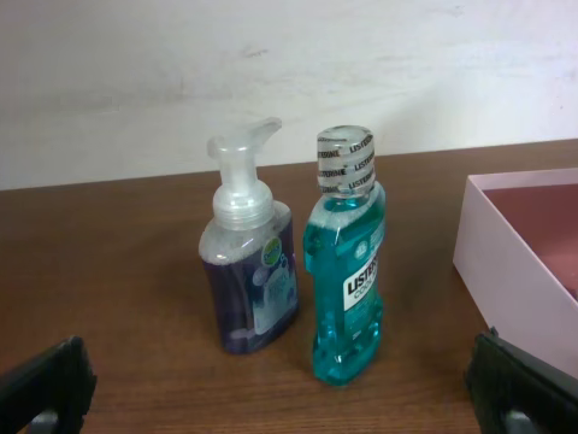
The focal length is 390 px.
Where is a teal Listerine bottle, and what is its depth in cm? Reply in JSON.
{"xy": [344, 229], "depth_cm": 21.1}
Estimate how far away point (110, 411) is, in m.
0.273
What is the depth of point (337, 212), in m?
0.216
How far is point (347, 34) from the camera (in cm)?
53.4
